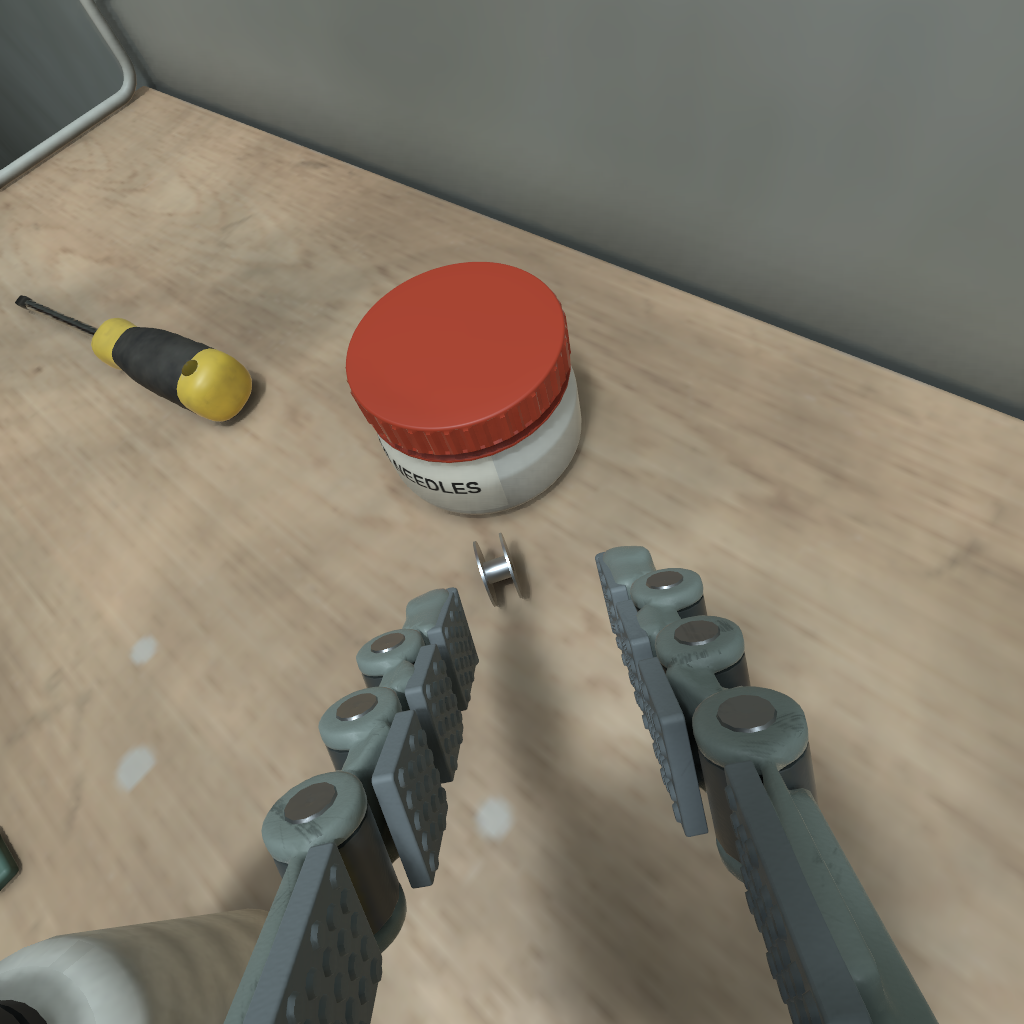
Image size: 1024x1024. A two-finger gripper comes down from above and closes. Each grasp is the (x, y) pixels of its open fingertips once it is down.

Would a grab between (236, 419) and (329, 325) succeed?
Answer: No

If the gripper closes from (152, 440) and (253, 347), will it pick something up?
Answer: Yes

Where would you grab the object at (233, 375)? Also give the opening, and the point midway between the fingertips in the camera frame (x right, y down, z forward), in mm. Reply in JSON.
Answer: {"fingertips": [[140, 415], [207, 343]], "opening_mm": 52, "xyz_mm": [-175, -69, 328]}

